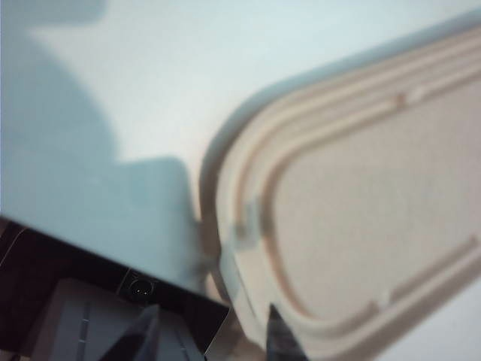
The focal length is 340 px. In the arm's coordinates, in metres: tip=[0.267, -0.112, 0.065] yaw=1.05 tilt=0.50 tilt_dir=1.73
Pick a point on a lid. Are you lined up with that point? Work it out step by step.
Lid: pixel (361, 218)
Going straight down, the gripper lands at: (179, 255)
Error right in the image ≈ 0.082 m
Error up in the image ≈ 0.009 m
Image right, in the arm's axes = (cos(yaw), sin(yaw)) = (cos(1.05), sin(1.05)) = (0.498, 0.867)
Image up, in the arm's axes = (-sin(yaw), cos(yaw)) = (-0.867, 0.498)
Move = error right × image right + error up × image up = 0.082 × (0.498, 0.867) + 0.009 × (-0.867, 0.498) = (0.033, 0.076) m
New position = tip + move = (0.267, -0.112) + (0.033, 0.076) = (0.300, -0.036) m
Distance to move = √(0.033² + 0.076²) = 0.083 m
Lined up (within 0.02 m)? 0.083 ≥ 0.02, so no
